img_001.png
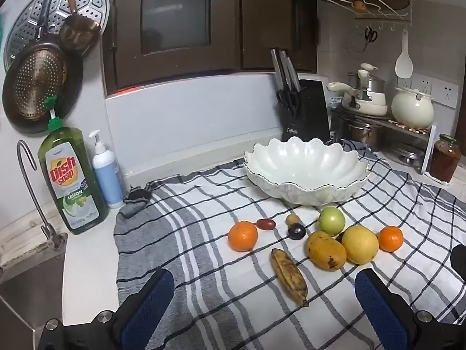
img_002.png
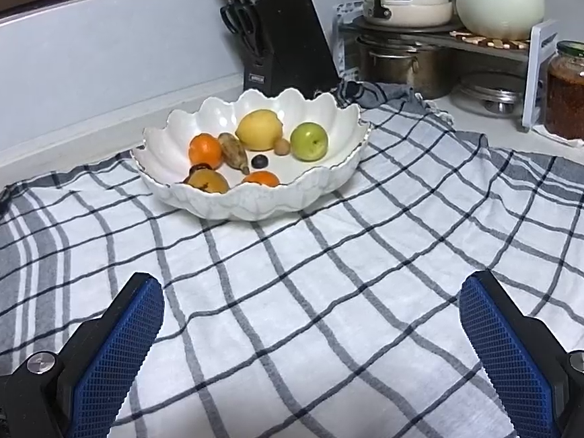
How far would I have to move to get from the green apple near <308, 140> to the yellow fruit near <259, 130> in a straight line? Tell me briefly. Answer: Around 7.5cm, point to point.
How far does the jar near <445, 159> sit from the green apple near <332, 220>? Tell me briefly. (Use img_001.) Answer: Around 51.4cm.
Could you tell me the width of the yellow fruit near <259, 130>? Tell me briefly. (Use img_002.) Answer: Close to 6.1cm.
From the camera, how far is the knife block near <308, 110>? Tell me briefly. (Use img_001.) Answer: Its depth is about 60.3cm.
